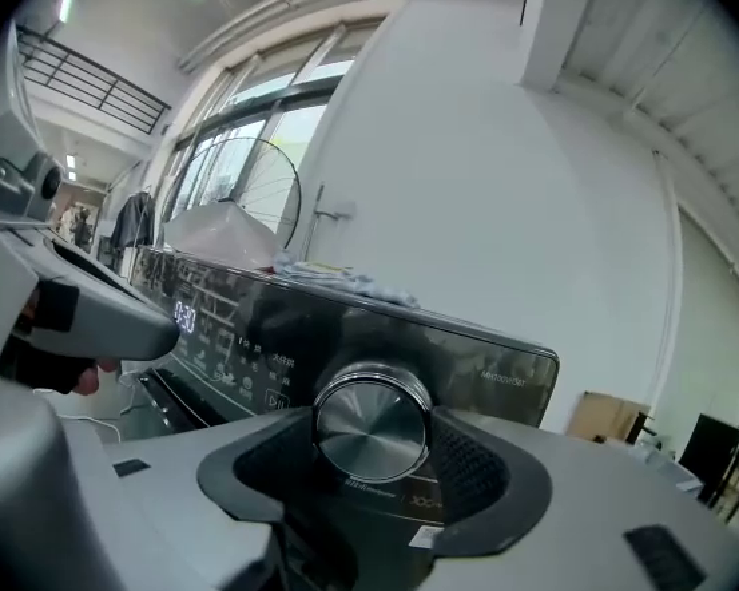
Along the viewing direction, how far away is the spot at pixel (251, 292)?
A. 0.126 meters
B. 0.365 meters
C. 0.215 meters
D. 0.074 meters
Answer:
A
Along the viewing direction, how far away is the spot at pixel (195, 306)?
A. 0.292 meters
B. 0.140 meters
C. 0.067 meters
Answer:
B
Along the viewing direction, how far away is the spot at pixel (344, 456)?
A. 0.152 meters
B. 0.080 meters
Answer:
B
